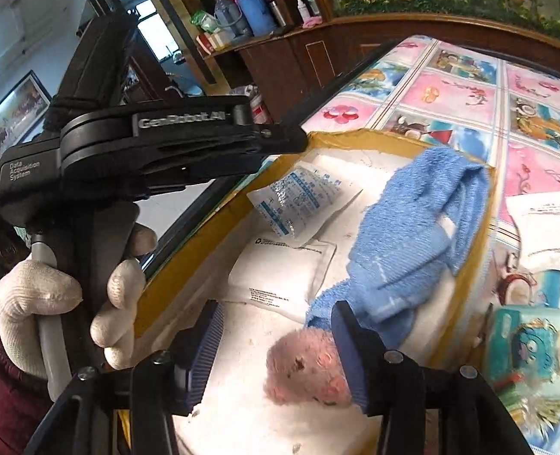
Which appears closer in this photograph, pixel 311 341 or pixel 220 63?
pixel 311 341

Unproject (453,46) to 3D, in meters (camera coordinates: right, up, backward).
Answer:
(0.359, 0.378, -0.361)

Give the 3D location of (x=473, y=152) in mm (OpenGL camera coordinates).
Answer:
(191, 76, -203)

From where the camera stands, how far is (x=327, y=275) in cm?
18.2

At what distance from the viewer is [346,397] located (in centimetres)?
11.2

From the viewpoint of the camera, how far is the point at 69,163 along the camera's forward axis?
67 mm

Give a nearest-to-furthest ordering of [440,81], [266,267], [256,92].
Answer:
[266,267] < [440,81] < [256,92]

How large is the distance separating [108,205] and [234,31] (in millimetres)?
1711

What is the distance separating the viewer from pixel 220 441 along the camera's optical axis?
12.8cm

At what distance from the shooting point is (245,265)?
204mm

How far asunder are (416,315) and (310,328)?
0.066 m

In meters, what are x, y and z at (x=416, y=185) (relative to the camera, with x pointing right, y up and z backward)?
(0.084, 0.026, -0.145)

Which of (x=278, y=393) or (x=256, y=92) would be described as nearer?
(x=278, y=393)

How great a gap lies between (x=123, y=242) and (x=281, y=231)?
0.403 ft

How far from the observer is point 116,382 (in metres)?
0.061

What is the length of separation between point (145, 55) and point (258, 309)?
3.743 metres

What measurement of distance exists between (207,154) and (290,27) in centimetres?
147.9

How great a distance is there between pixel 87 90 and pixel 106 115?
28 mm

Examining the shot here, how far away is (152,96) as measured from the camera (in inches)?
118.31

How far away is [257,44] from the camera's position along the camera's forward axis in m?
1.253

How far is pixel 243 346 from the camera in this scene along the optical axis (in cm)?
17.0

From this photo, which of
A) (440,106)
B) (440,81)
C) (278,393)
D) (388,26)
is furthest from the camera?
(388,26)

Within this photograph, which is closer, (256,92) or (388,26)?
(388,26)
